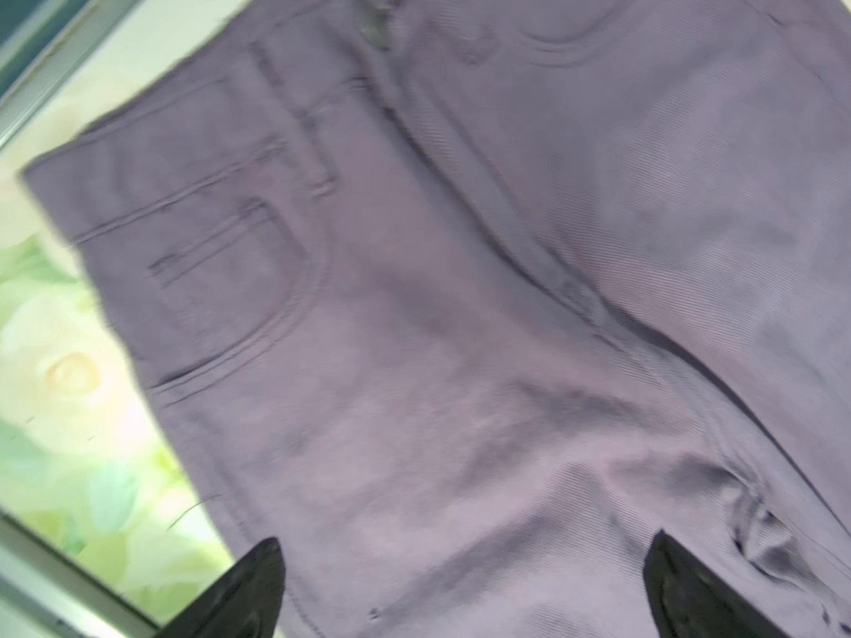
How much left-right adjustment before the fingers are lined up with the fabric at (518, 306)? No need to be exact.
30 millimetres to the right
From the fingertips, how far forward (along the gripper axis) is the fabric at (518, 306)? No need to be exact.
About 112 millimetres
How much up or down, in end-effector terms, separates the jaws' aim from the fabric at (518, 306)? No need to be exact.
14 millimetres up
